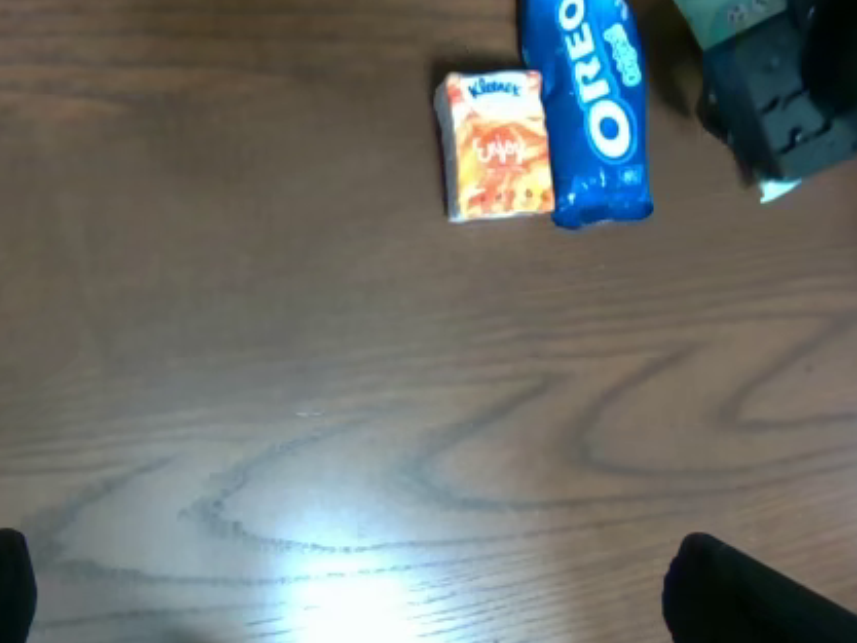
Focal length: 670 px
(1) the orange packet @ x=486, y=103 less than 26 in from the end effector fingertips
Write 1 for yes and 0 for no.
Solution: 1
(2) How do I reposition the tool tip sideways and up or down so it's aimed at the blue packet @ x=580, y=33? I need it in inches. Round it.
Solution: Right by 5 in, then up by 2 in.
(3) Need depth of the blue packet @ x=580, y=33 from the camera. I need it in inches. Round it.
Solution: Roughly 13 in.
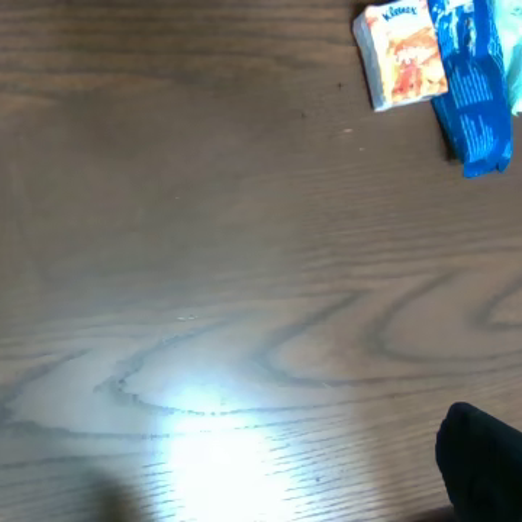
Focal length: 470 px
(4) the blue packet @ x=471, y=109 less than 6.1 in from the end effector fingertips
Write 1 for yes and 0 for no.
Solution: 0
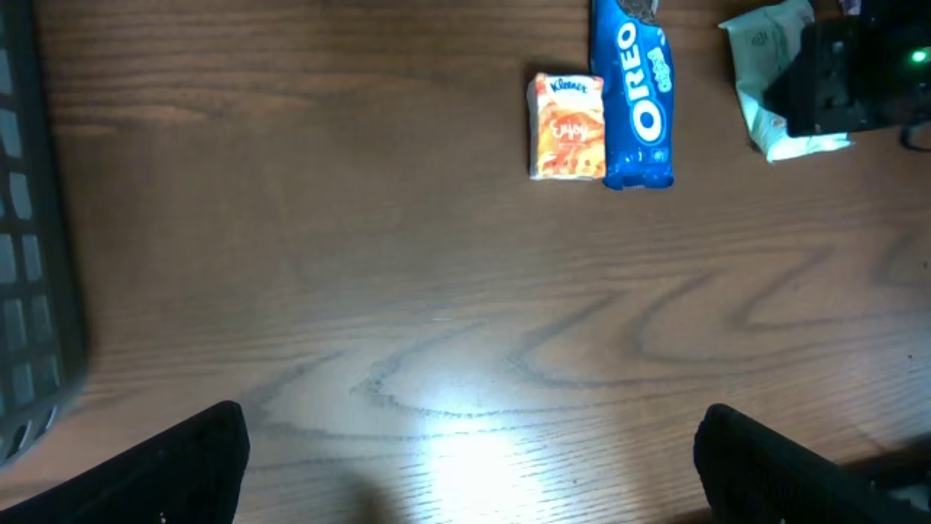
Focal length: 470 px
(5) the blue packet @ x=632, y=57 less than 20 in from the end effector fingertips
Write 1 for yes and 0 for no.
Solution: 1
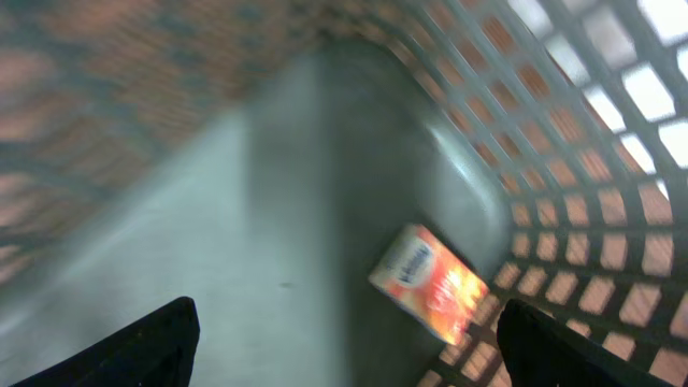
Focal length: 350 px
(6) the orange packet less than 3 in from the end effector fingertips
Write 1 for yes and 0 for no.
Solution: 0
